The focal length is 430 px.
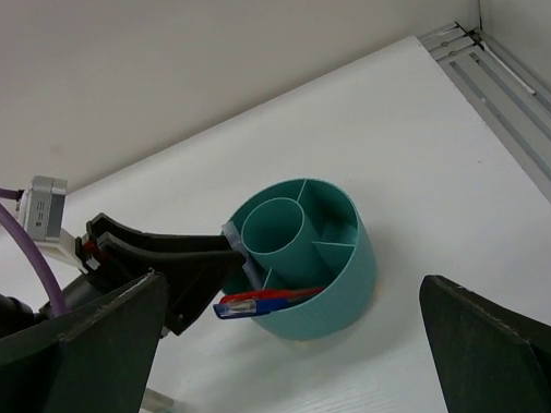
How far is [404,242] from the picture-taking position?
1.499ft

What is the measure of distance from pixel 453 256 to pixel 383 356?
12.4cm

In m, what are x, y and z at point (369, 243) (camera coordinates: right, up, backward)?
(0.089, -0.035, -0.405)

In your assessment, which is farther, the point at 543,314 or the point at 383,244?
the point at 383,244

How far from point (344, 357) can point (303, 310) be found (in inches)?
3.41

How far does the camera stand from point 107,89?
0.669 metres

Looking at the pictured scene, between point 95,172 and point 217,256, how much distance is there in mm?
516

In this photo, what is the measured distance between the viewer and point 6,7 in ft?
1.851

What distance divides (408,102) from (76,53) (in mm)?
469

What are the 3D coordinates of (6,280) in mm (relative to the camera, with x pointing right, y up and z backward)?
(-442, -122, -711)

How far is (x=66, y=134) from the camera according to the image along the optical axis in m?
0.711

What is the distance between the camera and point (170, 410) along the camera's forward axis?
0.446 meters

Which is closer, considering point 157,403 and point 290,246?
point 290,246

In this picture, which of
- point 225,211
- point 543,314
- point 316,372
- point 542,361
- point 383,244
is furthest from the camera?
point 225,211

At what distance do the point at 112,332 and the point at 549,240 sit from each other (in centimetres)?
41.6

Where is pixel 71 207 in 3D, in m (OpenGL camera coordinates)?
(-0.358, -0.003, -0.765)

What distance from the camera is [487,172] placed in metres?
0.468

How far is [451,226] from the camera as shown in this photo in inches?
17.55

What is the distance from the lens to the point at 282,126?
0.664m

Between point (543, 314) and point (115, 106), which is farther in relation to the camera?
point (115, 106)

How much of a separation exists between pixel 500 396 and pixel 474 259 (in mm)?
356

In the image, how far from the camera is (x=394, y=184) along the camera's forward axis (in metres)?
0.509

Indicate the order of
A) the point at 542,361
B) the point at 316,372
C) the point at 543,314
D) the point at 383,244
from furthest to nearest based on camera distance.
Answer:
the point at 383,244
the point at 316,372
the point at 543,314
the point at 542,361
